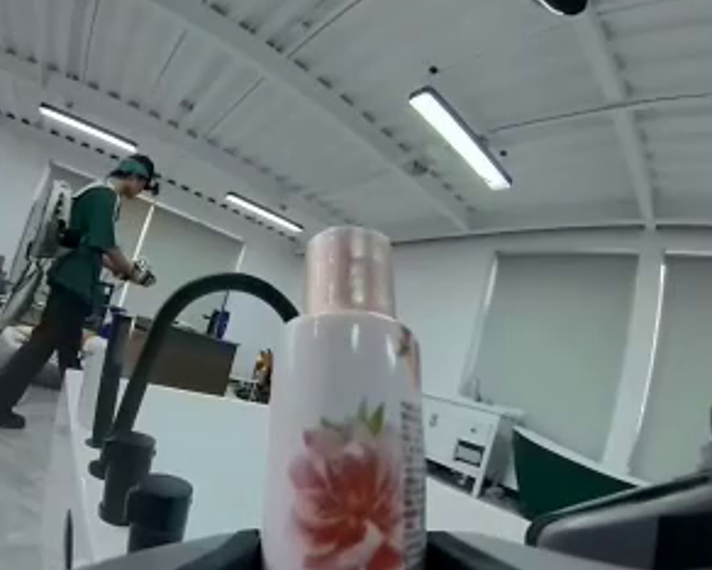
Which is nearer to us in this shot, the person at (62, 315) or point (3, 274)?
The person at (62, 315).
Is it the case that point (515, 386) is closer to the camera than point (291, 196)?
Yep.
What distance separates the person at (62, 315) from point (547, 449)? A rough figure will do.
11 ft.
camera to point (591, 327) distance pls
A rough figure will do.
11 ft.
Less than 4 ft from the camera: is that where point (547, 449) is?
Nope.
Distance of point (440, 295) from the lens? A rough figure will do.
16 ft.
